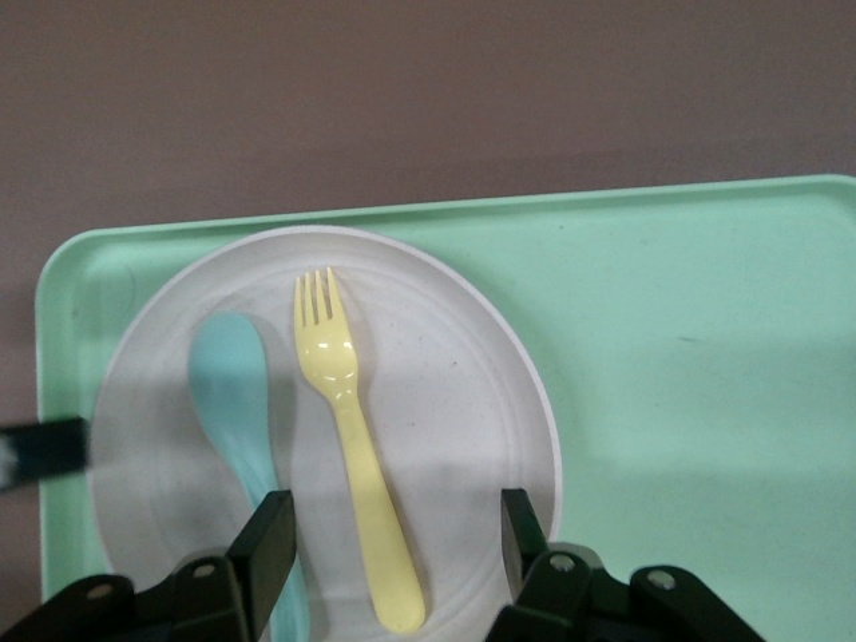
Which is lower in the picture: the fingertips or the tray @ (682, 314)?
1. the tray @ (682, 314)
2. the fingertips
2
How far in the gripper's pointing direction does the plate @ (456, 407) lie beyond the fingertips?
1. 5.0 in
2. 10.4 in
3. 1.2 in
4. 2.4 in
4
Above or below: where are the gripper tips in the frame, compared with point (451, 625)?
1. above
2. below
1
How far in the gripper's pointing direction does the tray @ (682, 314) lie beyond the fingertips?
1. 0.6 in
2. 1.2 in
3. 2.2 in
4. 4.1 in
3
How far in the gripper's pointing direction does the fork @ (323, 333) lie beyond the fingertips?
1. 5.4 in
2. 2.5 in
2
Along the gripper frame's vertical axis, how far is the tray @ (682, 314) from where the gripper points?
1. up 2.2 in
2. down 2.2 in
1
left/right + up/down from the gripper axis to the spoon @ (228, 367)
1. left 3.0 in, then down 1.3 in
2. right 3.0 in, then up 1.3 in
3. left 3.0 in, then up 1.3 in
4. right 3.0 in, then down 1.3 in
3
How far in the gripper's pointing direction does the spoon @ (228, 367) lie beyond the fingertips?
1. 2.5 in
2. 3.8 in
1
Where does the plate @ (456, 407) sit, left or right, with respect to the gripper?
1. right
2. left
1
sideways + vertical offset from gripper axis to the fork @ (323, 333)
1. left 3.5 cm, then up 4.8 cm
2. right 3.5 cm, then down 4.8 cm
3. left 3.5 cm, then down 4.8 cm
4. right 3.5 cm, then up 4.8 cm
1
